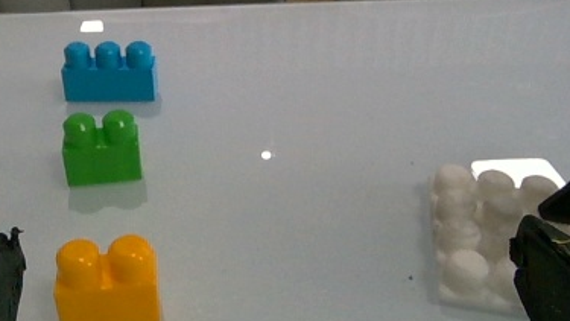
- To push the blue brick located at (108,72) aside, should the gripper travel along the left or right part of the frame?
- Left
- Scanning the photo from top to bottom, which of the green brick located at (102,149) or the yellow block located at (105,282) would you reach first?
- The green brick
